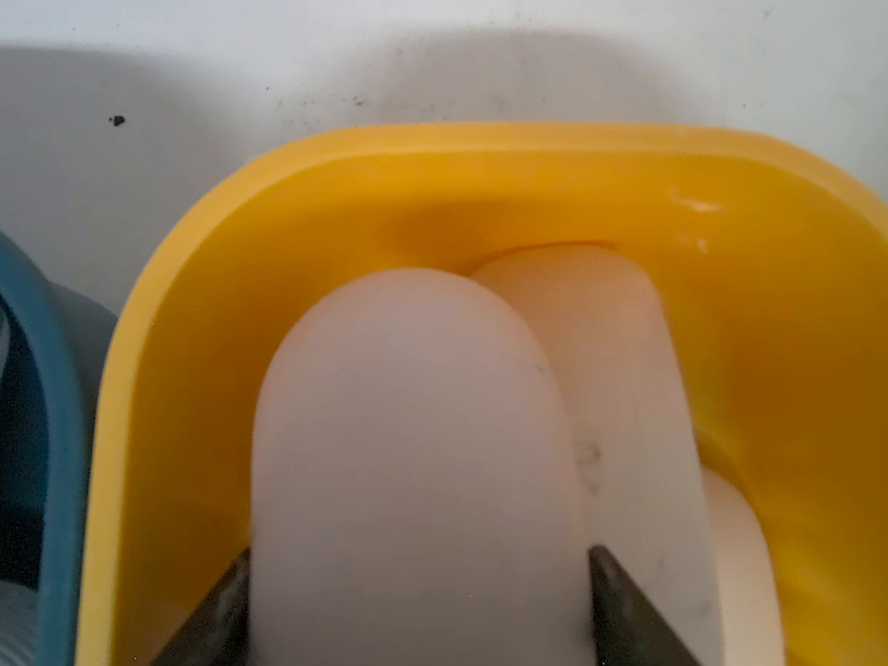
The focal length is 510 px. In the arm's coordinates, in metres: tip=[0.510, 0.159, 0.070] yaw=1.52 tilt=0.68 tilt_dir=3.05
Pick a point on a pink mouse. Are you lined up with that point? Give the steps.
Pink mouse: at (410, 432)
Spot straight below the gripper: (428, 574)
Gap right in the picture ~ -0.004 m
Gap up in the picture ~ 0.025 m
Picture right, in the arm's axes = (cos(yaw), sin(yaw)) = (cos(1.52), sin(1.52)) = (0.051, 0.999)
Picture up, in the arm's axes = (-sin(yaw), cos(yaw)) = (-0.999, 0.051)
Move = gap right * picture right + gap up * picture up = -0.004 * (0.051, 0.999) + 0.025 * (-0.999, 0.051) = (-0.025, -0.003) m
Target = tip + move = (0.510, 0.159) + (-0.025, -0.003) = (0.485, 0.156) m
Length of the move = sqrt((-0.025)**2 + (-0.003)**2) = 0.025 m
Lined up (within 0.02 m)? 0.025 >= 0.02, so no
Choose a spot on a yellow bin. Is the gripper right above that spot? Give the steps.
Yellow bin: at (880, 307)
Spot straight below the gripper: (428, 574)
Gap right in the picture ~ 0.097 m
Gap up in the picture ~ 0.049 m
Picture right, in the arm's axes = (cos(yaw), sin(yaw)) = (cos(1.52), sin(1.52)) = (0.051, 0.999)
Picture up, in the arm's axes = (-sin(yaw), cos(yaw)) = (-0.999, 0.051)
Move = gap right * picture right + gap up * picture up = 0.097 * (0.051, 0.999) + 0.049 * (-0.999, 0.051) = (-0.044, 0.099) m
Target = tip + move = (0.510, 0.159) + (-0.044, 0.099) = (0.466, 0.258) m
Length of the move = sqrt((-0.044)**2 + 0.099**2) = 0.108 m
Lined up (within 0.02 m)? 0.108 >= 0.02, so no
